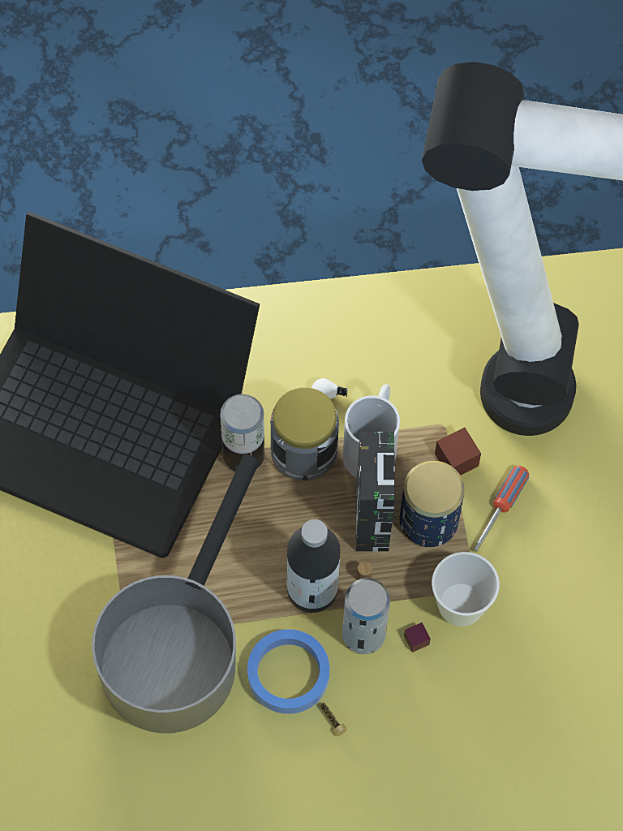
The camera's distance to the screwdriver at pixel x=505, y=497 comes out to 2.85 m.
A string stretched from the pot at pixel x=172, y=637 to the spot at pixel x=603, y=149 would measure 0.82 m.
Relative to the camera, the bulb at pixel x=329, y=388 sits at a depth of 2.91 m.
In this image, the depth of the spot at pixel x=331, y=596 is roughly 2.78 m.
